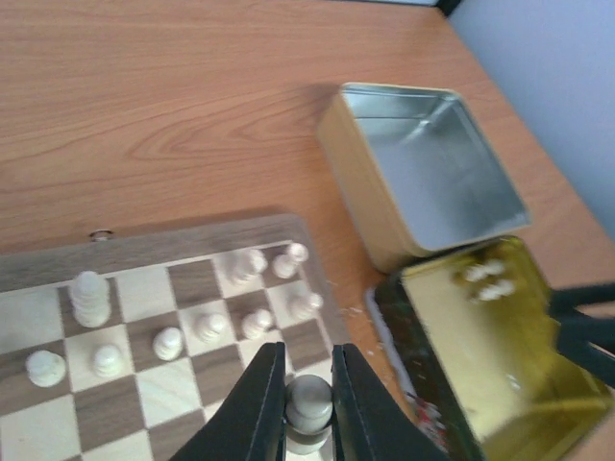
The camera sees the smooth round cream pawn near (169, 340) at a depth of 22 cm.
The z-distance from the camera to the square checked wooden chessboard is 20 cm.
